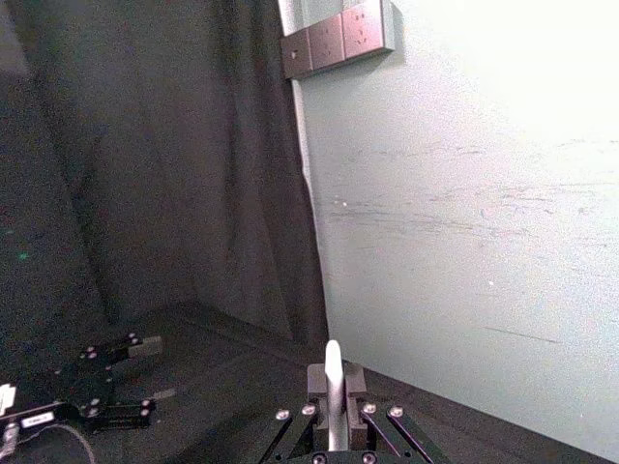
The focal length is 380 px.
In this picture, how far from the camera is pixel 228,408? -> Approximately 48.7cm.
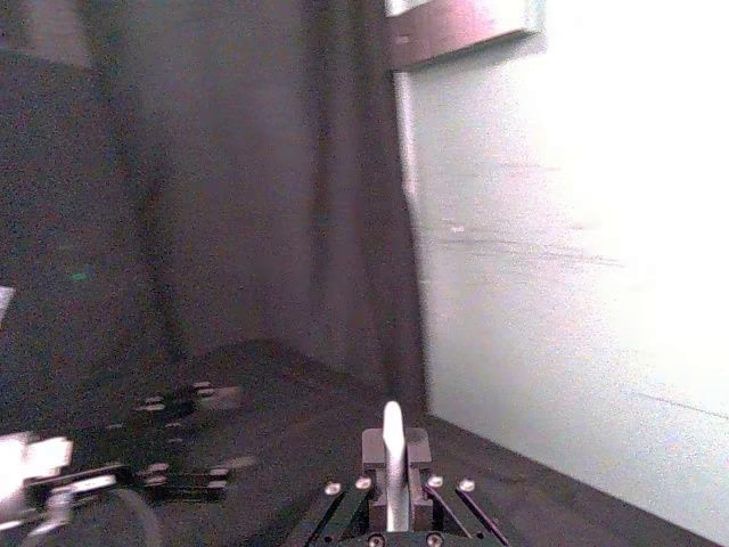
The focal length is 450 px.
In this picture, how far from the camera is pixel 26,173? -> Approximately 63.3cm.
